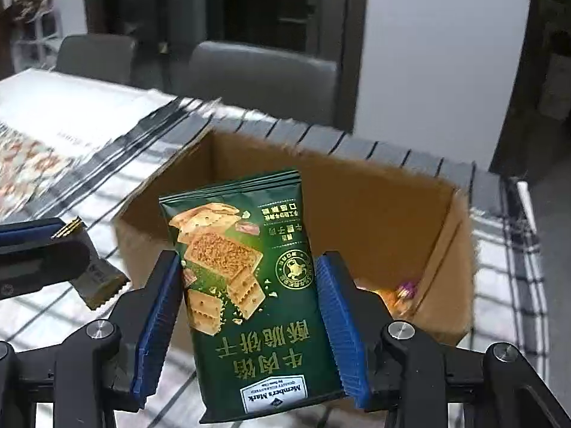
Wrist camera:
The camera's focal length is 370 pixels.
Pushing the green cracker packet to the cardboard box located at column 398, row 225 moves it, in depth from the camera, farther
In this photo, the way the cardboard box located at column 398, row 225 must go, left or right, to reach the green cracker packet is left.
